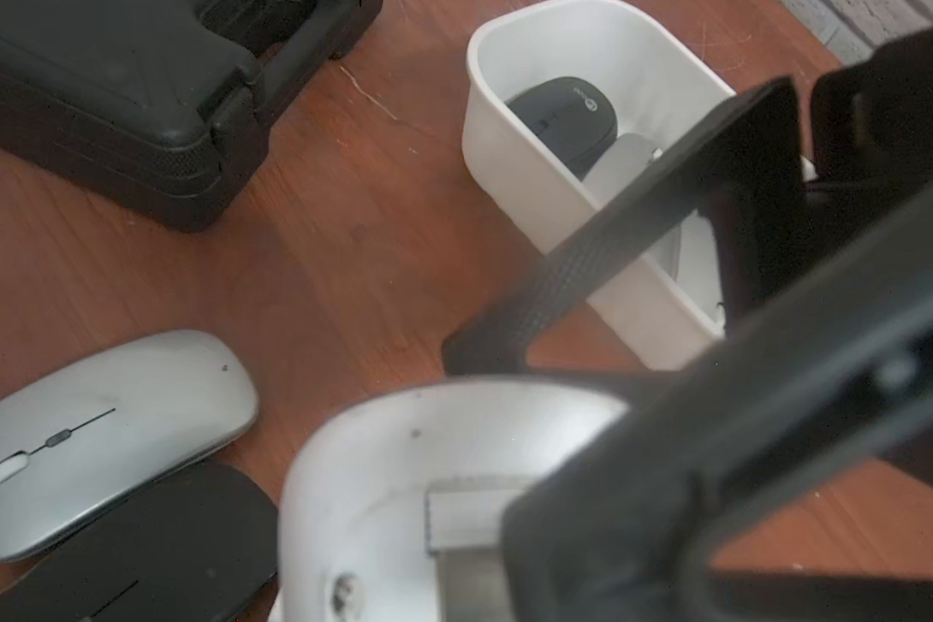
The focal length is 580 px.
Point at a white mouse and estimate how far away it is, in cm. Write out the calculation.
Location: (154, 403)
Edges: (54, 373), (124, 494)
Size in pixels = √((124 − 54)² + (494 − 373)²) = 140 px
Actual size ≈ 5.4 cm
Distance from the camera = focal length × actual size ÷ size in pixels = 580 × 5.4 ÷ 140 = 22.4 cm
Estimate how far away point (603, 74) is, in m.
0.41
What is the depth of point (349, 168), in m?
0.34
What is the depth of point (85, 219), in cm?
28.0
